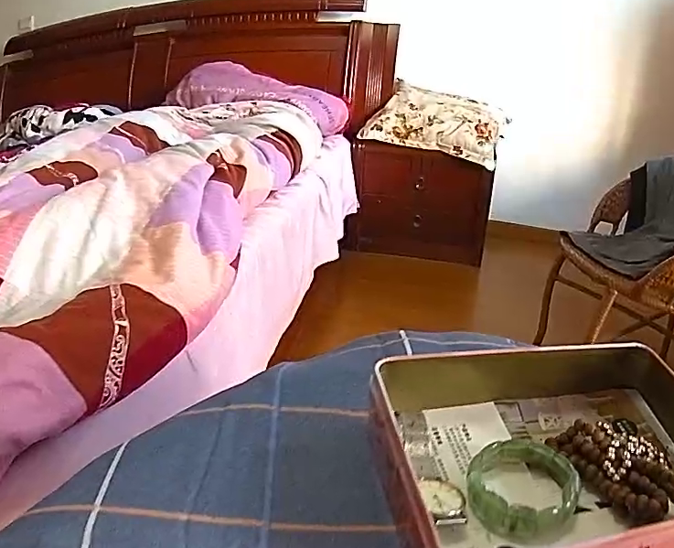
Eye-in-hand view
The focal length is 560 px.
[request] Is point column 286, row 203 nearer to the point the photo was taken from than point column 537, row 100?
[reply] Yes
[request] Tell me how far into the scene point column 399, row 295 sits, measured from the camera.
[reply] 1.94 m
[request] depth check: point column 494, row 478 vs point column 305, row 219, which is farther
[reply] Point column 305, row 219
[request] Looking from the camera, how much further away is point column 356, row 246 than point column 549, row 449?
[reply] 1.97 m
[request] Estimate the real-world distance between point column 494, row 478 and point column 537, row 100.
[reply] 2.29 m
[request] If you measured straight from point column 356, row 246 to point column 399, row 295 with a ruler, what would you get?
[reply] 0.39 m
